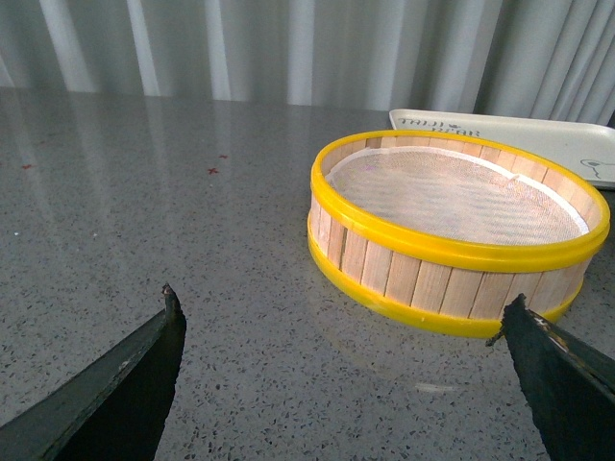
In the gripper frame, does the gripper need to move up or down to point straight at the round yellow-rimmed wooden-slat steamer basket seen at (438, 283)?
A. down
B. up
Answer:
A
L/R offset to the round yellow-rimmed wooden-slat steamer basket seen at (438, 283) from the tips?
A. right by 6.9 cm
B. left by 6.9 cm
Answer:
A
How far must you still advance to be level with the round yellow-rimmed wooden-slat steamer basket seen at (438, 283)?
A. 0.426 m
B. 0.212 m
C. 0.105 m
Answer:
C
